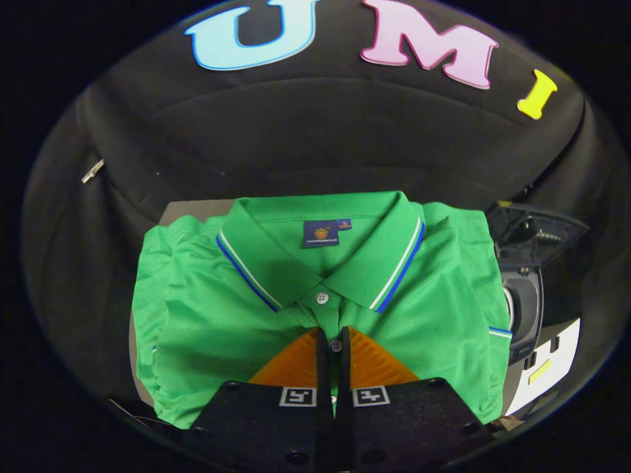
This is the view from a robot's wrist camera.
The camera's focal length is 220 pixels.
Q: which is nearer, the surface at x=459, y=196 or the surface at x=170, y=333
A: The surface at x=170, y=333
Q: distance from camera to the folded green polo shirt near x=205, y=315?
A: 142 millimetres
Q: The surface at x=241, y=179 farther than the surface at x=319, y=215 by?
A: 497 millimetres
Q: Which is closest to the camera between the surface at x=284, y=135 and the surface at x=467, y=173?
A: The surface at x=284, y=135
